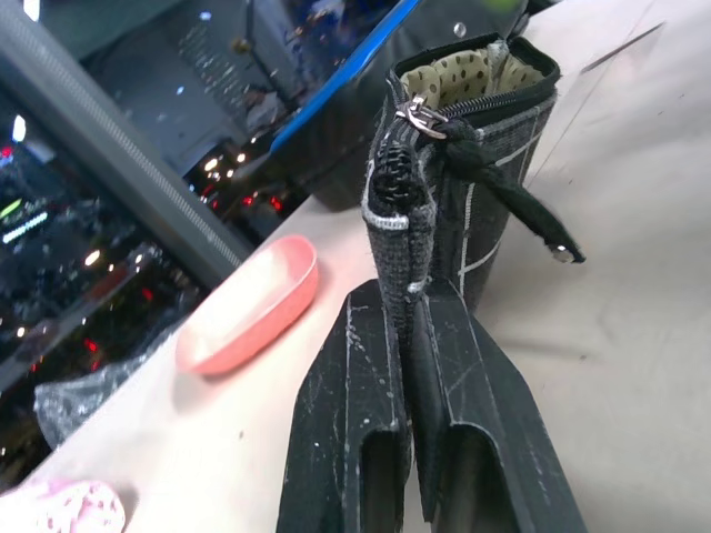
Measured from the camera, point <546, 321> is 0.191 m away.
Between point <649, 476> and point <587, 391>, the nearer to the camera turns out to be point <649, 476>.
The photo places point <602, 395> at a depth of 0.151 m.
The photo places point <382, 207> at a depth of 0.071 m.
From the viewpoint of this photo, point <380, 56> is 0.371 m away.
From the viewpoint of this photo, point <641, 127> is 0.264 m away.
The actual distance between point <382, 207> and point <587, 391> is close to 0.127 m.
